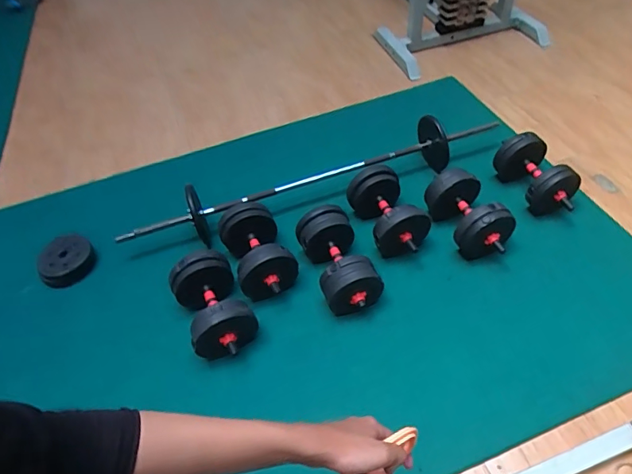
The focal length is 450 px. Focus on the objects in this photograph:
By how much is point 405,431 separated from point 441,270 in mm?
1078

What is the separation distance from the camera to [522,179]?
1.594 metres

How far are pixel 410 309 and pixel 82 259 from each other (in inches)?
44.86

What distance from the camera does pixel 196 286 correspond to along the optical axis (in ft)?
4.578

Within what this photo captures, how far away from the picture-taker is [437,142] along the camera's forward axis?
164.2cm

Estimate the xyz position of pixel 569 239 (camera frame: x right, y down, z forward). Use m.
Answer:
(0.845, 0.009, 1.491)

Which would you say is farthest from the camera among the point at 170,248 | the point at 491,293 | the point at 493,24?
the point at 493,24

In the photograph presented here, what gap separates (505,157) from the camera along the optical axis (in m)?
1.547

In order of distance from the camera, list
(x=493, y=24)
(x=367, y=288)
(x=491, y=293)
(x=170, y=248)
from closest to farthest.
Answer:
(x=367, y=288), (x=491, y=293), (x=170, y=248), (x=493, y=24)

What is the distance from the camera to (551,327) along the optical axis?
1366 millimetres

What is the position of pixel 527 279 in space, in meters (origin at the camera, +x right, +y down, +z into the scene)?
(0.673, 0.136, 1.428)

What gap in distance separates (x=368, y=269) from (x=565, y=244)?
27.71 inches

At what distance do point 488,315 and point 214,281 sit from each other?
0.875m

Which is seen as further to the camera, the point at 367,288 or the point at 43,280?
the point at 43,280

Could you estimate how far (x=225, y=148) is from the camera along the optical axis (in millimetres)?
1966

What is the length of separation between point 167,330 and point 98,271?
32.0cm

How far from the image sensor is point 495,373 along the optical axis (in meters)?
1.389

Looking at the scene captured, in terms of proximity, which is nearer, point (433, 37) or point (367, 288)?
point (367, 288)

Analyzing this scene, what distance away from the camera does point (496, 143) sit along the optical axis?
5.556ft

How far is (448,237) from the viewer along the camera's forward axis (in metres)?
1.524

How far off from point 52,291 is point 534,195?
1692 mm

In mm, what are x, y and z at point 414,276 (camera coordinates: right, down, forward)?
(331, 134, 1507)

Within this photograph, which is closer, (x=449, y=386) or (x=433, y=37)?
(x=449, y=386)
